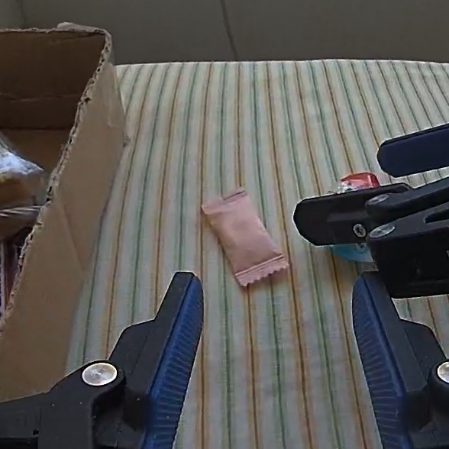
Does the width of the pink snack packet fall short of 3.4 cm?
yes

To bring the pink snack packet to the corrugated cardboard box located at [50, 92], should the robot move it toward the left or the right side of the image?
left

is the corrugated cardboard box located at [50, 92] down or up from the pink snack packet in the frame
up

